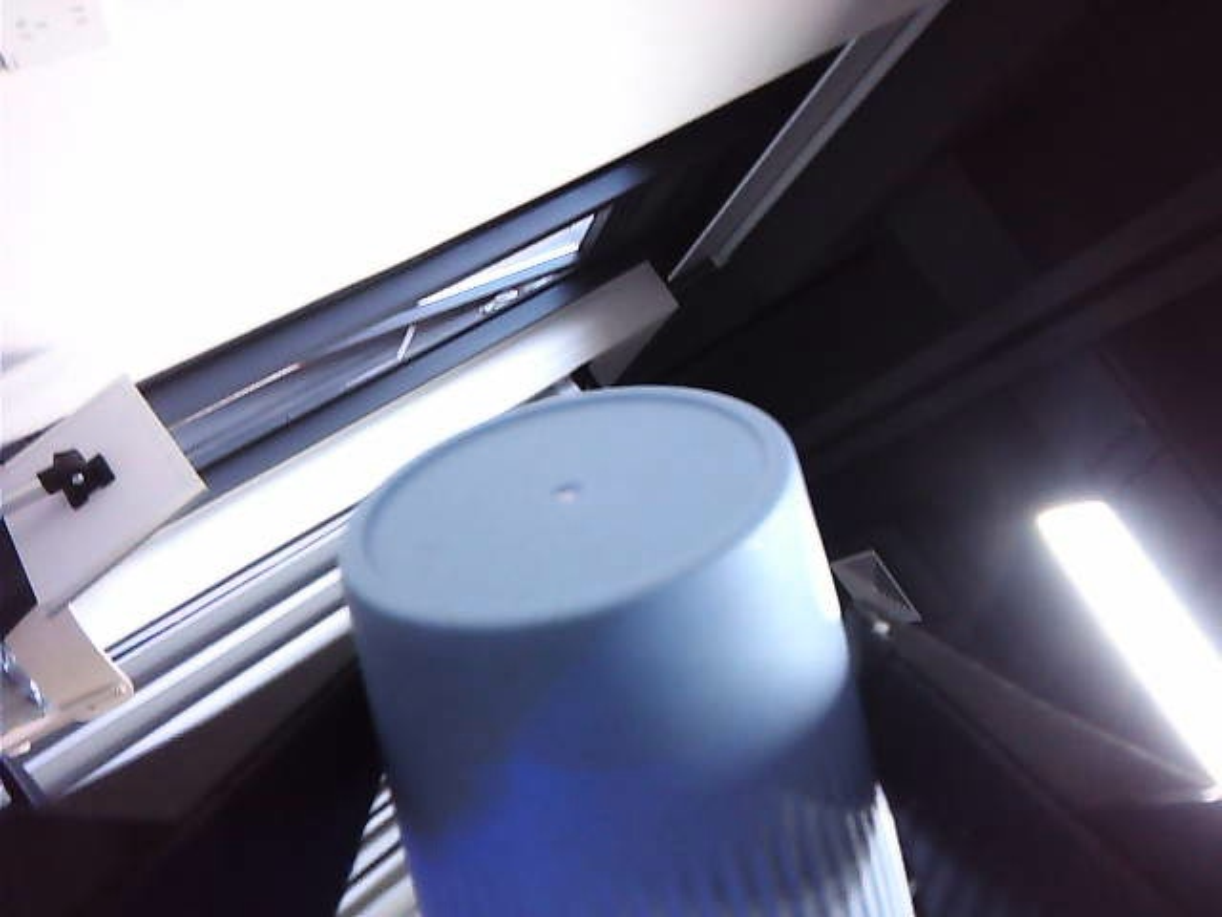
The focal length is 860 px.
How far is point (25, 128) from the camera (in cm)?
84.1
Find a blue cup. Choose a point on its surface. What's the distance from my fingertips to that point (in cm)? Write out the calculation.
Where the fingertips would meet: at (624, 635), depth ≈ 13.3 cm
Blue cup: at (590, 631), depth ≈ 8.6 cm
Ahead = object depth − fingertip depth = 8.6 − 13.3 = -4.7 cm
Right of the fingertips ≈ -0.3 cm
Down from the fingertips ≈ -1.0 cm
Distance = √(ahead² + right² + down²) = √((-4.7)² + (-0.3)² + (-1.0)²) = 4.8 cm
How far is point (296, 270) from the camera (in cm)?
134.7
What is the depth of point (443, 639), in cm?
8.8
